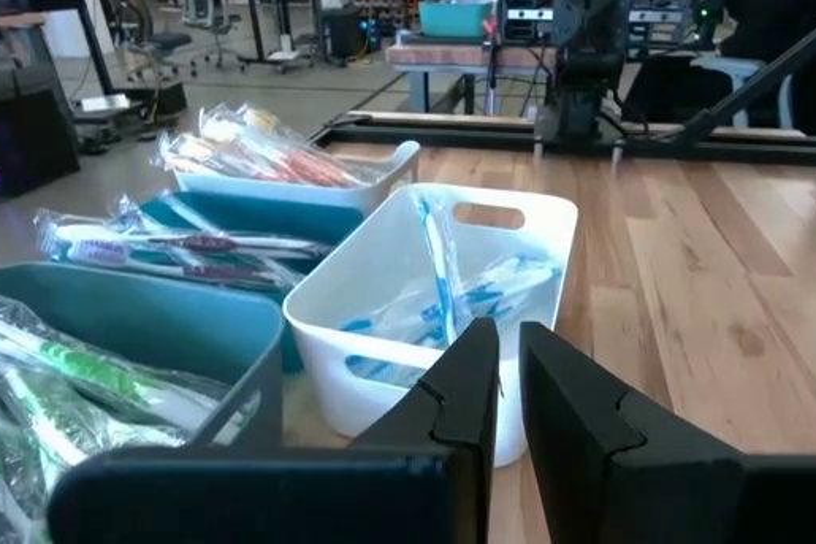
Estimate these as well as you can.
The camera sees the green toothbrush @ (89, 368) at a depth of 25.0 cm.
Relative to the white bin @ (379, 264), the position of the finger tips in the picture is lower.
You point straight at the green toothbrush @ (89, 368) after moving 19.4 cm left and 7.9 cm down.
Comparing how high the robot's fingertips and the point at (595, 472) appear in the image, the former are higher.
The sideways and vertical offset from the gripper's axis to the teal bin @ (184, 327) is 17.1 cm left and 8.1 cm down.
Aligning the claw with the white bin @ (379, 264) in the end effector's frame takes 7.1 cm left and 7.5 cm down.
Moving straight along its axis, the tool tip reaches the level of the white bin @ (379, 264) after 25.9 cm.
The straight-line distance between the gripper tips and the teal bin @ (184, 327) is 25.3 cm.
